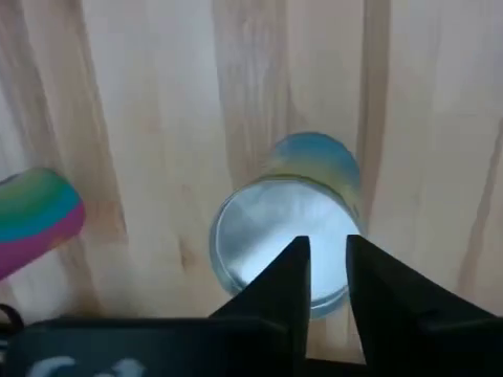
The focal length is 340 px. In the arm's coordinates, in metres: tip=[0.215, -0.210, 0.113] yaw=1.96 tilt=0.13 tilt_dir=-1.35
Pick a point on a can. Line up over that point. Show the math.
Can: pixel (300, 202)
Going straight down, the gripper lands at: (330, 220)
Error right in the image ≈ -0.011 m
Error up in the image ≈ 0.007 m
Image right, in the arm's axes = (cos(yaw), sin(yaw)) = (cos(1.96), sin(1.96)) = (-0.379, 0.925)
Image up, in the arm's axes = (-sin(yaw), cos(yaw)) = (-0.925, -0.379)
Move = error right * image right + error up * image up = -0.011 * (-0.379, 0.925) + 0.007 * (-0.925, -0.379) = (-0.002, -0.013) m
New position = tip + move = (0.215, -0.210) + (-0.002, -0.013) = (0.213, -0.223) m
Distance to move = sqrt((-0.002)^2 + (-0.013)^2) = 0.013 m
Lined up to begin with (within 0.02 m)? 0.013 < 0.02, so yes
